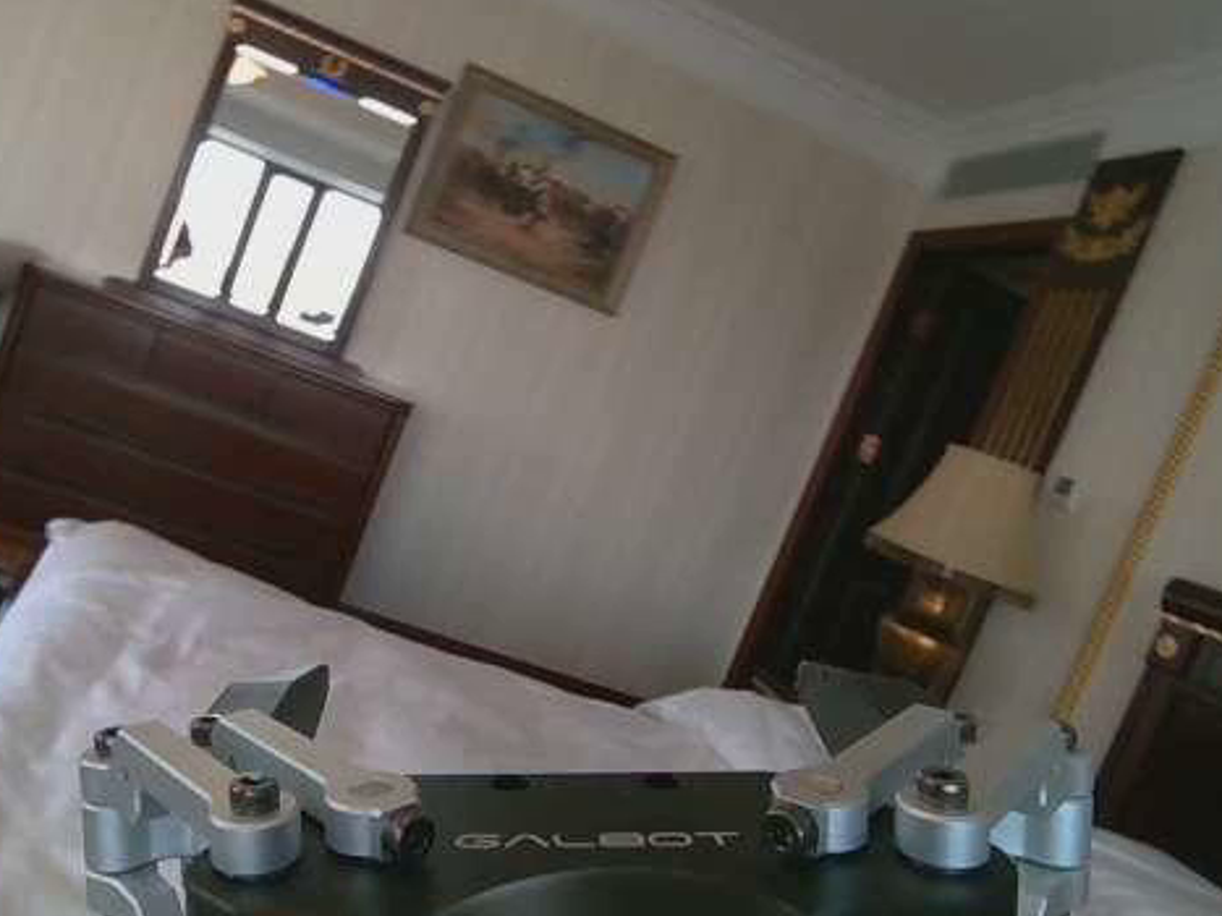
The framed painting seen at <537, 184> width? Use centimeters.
About 80.4 cm
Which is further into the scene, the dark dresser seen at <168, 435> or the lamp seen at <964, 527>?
The dark dresser
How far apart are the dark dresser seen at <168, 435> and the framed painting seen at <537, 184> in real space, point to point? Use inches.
About 57.8 in
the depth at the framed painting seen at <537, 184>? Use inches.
About 136.9 in
